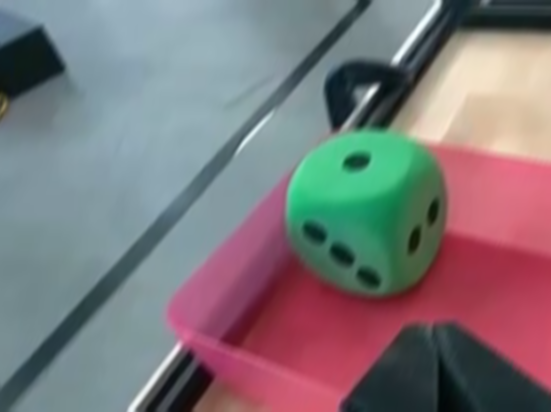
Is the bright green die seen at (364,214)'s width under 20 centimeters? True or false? True
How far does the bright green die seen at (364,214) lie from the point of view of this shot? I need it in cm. The camera is 37.0 centimeters from the bright green die seen at (364,214).
